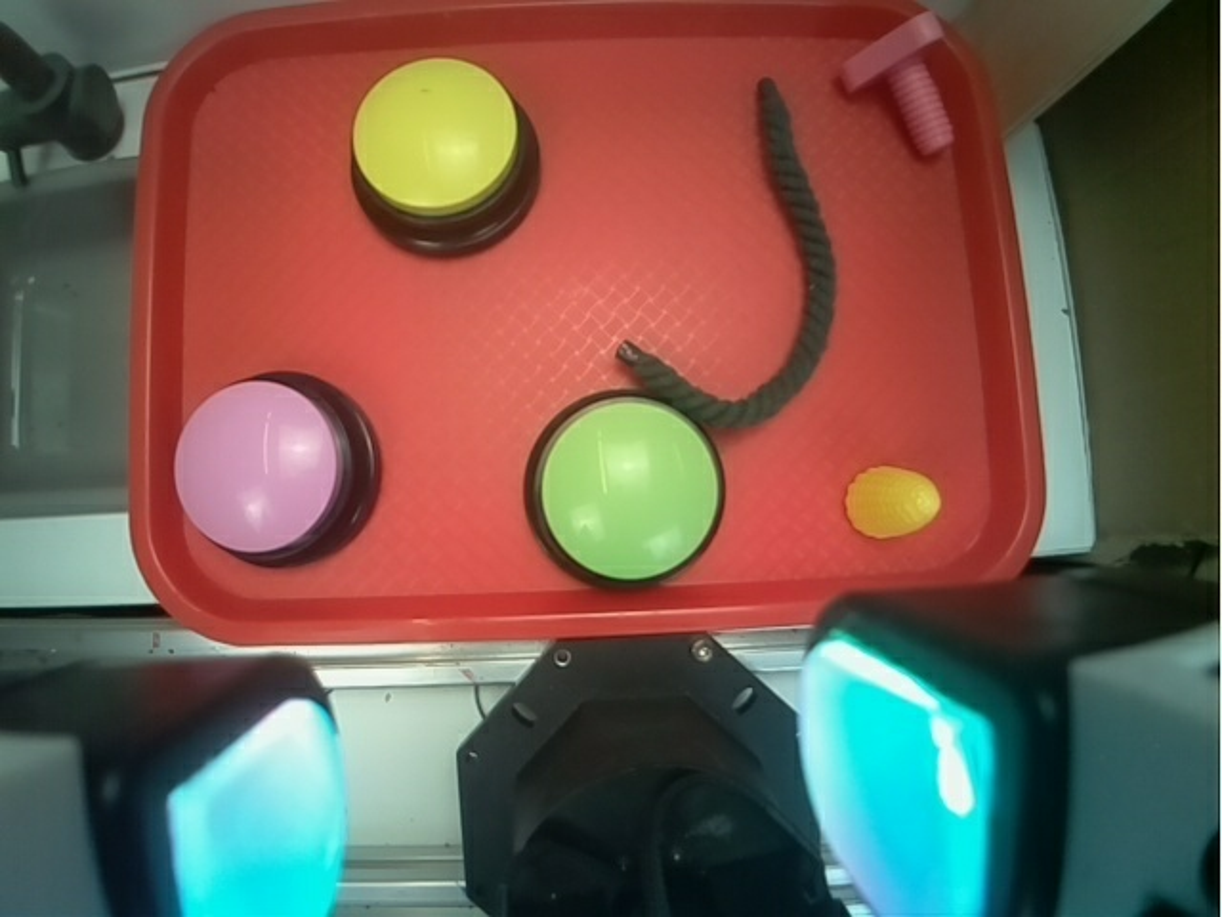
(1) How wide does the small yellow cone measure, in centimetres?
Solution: 4 cm
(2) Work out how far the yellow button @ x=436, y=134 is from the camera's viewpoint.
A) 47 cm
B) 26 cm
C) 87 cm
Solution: B
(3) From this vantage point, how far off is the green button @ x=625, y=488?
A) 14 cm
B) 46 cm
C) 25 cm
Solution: C
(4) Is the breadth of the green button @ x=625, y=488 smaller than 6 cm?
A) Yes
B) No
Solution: B
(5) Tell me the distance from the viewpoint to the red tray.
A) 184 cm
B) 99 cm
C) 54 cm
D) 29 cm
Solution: D
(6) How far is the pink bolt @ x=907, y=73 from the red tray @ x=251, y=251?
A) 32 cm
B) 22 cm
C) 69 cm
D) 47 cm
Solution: A
